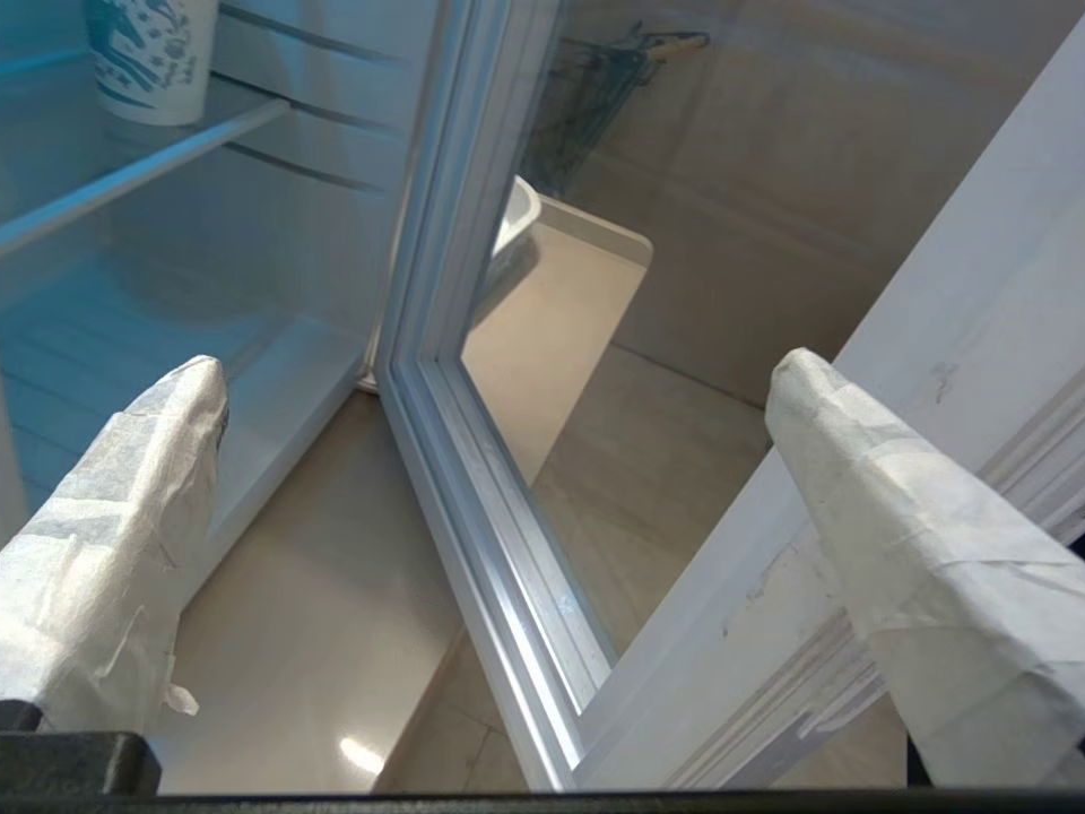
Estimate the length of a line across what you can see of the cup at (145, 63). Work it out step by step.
Physical size ≈ 5.5 cm
Endpoints: (94, 63), (210, 63)
Apparent size = 210 - 94 = 116 px
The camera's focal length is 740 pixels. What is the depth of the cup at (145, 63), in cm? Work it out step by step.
Distance = focal length * physical size / apparent size = 740 * 5.5 / 116 = 35.1 cm
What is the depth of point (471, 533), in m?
0.45
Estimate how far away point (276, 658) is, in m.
0.41
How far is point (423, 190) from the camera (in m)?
0.45
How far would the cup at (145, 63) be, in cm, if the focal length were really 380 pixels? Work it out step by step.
Distance = focal length * physical size / apparent size = 380 * 5.5 / 116 = 18.0 cm
